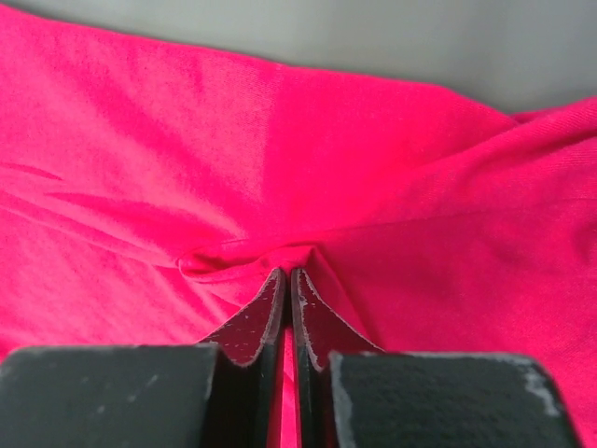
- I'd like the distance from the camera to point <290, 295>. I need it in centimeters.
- The camera is 11.8 centimeters from point <290, 295>.
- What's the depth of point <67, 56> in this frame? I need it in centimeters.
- About 17.8 centimeters from the camera.
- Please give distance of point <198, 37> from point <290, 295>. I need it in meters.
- Roughly 0.115 meters.
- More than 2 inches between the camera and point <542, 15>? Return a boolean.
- True
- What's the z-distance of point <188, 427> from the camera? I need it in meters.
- Depth: 0.029 meters.
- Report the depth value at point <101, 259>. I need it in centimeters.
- Around 20.3 centimeters.
